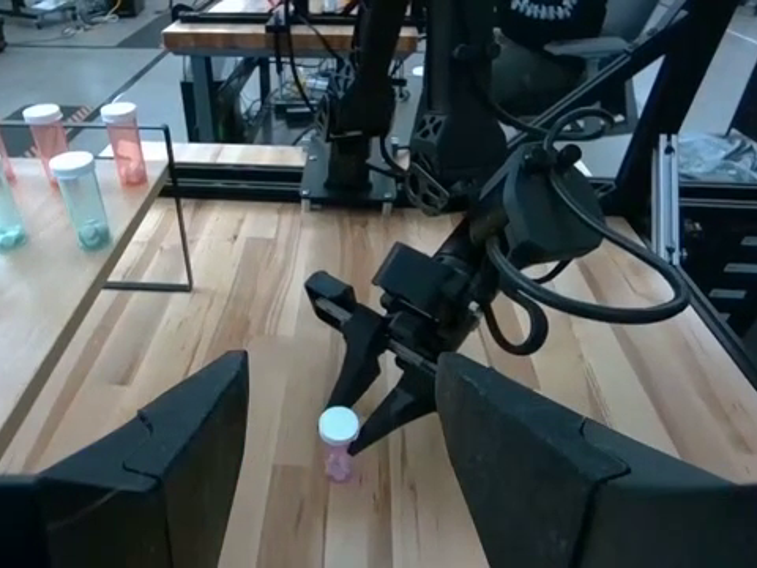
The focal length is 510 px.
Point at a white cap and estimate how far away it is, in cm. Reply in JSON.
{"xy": [339, 420], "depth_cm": 34.3}
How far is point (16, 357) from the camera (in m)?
0.27
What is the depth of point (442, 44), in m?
0.34
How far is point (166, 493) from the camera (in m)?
0.06
